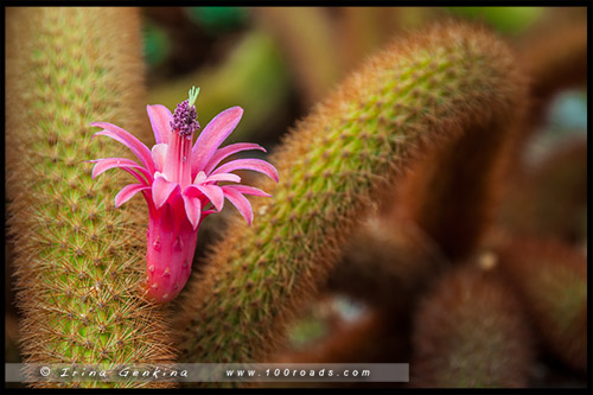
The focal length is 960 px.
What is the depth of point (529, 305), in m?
0.322
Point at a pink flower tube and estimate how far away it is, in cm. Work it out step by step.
Pixel: (183, 185)
Endpoints: (159, 301), (197, 90)
Apparent size = √((197 - 159)² + (301 - 90)²) = 214 px
True size ≈ 5.3 cm
Depth = focal length × true size / apparent size = 960 × 5.3 / 214 = 23.8 cm
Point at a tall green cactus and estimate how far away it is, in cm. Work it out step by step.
Pixel: (67, 196)
Endpoints: (63, 11), (91, 384)
Apparent size = √((91 - 63)² + (384 - 11)²) = 374 px
True size ≈ 10.0 cm
Depth = focal length × true size / apparent size = 960 × 10.0 / 374 = 25.7 cm
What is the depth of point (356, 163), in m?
0.259
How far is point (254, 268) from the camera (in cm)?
25.0
